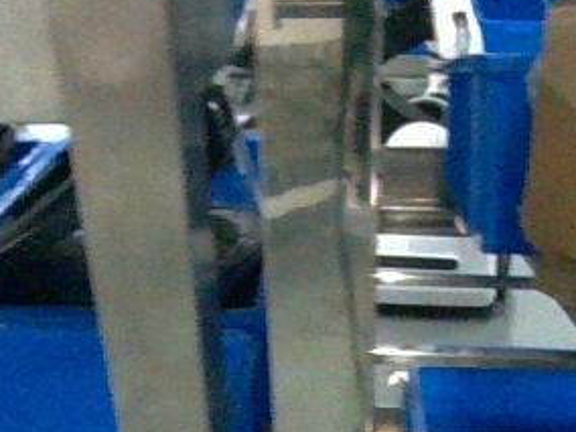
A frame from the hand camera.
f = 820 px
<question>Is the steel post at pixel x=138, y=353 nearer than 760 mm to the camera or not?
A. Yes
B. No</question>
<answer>A</answer>
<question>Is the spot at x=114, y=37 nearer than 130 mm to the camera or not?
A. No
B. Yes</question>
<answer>A</answer>
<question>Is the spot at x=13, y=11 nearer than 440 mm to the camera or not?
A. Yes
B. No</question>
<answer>A</answer>
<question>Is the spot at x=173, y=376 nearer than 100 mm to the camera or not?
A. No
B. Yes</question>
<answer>A</answer>
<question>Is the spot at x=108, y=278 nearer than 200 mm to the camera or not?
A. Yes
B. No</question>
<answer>B</answer>
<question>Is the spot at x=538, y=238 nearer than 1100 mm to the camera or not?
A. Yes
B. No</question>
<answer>A</answer>
